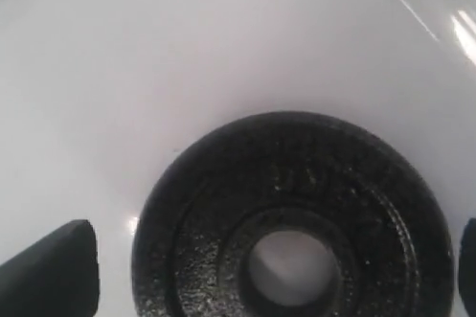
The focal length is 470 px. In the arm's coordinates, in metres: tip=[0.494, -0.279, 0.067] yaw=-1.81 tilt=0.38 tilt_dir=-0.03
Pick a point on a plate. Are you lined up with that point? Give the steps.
Plate: at (294, 254)
Where the gripper would land: (285, 232)
Gap right in the picture: about 0.003 m
Gap up in the picture: about -0.008 m
Picture right, in the arm's axes = (cos(yaw), sin(yaw)) = (cos(-1.81), sin(-1.81)) = (-0.237, -0.972)
Picture up, in the arm's axes = (-sin(yaw), cos(yaw)) = (0.972, -0.237)
Move = gap right * picture right + gap up * picture up = 0.003 * (-0.237, -0.972) + (-0.008) * (0.972, -0.237) = (-0.008, -0.001) m
Target = tip + move = (0.494, -0.279) + (-0.008, -0.001) = (0.486, -0.280) m
Distance to move = sqrt((-0.008)^2 + (-0.001)^2) = 0.008 m
Lined up (within 0.02 m)? 0.008 < 0.02, so yes
